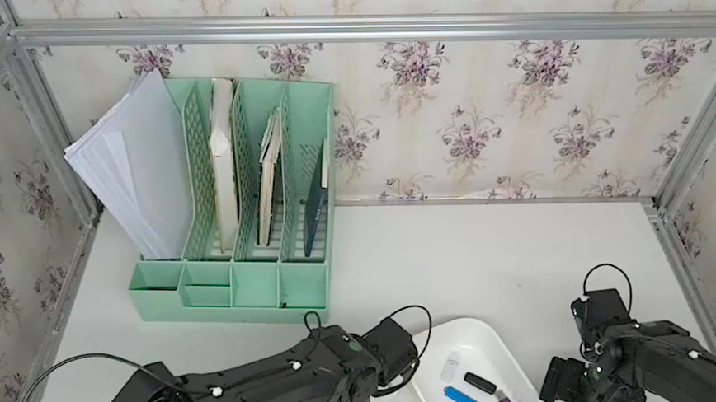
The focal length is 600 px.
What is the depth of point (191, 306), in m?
1.037
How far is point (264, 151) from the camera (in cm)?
100.9
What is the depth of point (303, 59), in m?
1.048
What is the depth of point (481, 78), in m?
1.081
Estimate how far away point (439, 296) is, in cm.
109.3
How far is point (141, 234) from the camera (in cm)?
101.8
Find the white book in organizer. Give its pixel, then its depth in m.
(221, 142), 0.941 m
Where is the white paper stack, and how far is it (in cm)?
(134, 157), 96.5 cm
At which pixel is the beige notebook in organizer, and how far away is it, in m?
(269, 190), 1.043 m
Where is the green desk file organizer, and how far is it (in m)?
(261, 151), 1.008 m
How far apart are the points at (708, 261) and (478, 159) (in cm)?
48.4
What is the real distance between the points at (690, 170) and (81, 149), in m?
1.113
